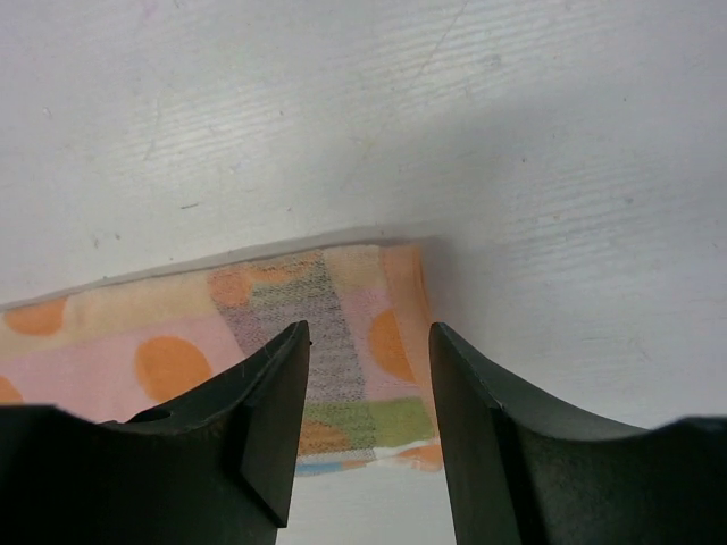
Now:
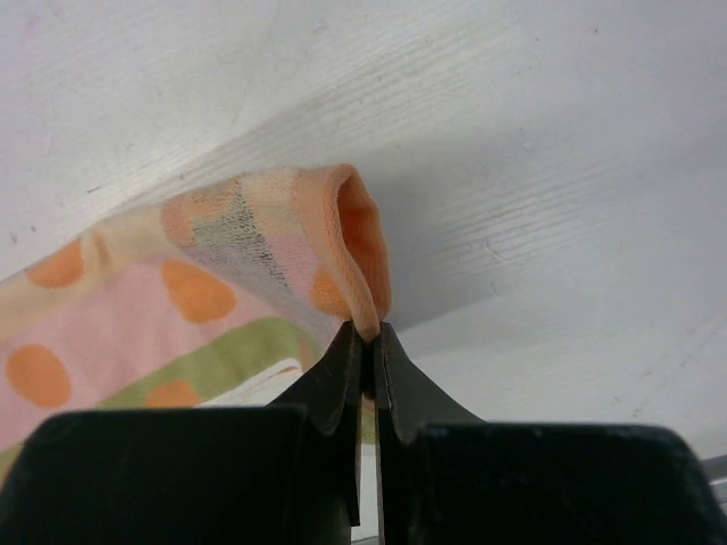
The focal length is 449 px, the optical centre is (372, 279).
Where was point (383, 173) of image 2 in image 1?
[533, 248]
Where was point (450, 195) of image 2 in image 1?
[609, 288]
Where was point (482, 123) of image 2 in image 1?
[673, 212]
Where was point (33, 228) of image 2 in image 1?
[117, 236]
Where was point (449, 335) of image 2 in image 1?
hidden
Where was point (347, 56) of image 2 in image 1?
[522, 105]
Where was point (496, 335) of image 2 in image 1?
hidden
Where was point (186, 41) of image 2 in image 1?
[326, 57]
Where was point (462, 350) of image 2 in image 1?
hidden
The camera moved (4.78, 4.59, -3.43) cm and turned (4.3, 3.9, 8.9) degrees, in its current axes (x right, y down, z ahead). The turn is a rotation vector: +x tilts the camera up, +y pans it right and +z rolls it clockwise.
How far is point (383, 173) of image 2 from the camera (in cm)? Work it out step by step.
In image 1: (533, 248)
Lens distortion: small
Corrected for the turn = (533, 248) rotated by (-4.3, -3.9, -8.9) degrees = (495, 260)
Shift in x = 495 - 383 = 112 px
Pixels from centre = 495 - 372 = 123 px
Depth = (focal length * move right - pixels from centre * move ahead) / shift = (449 * 4.78 - 123 * (-3.43)) / 112 = (2146.22 - (-421.89)) / 112 = 2568.11 / 112 = 22.9 cm
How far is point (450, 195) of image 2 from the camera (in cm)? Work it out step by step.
In image 1: (609, 288)
Lens distortion: small
Corrected for the turn = (609, 288) rotated by (-4.3, -3.9, -8.9) degrees = (573, 287)
Shift in x = 573 - 450 = 123 px
Pixels from centre = 573 - 372 = 201 px
Depth = (focal length * move right - pixels from centre * move ahead) / shift = (449 * 4.78 - 201 * (-3.43)) / 123 = (2146.22 - (-689.43)) / 123 = 2835.65 / 123 = 23.1 cm
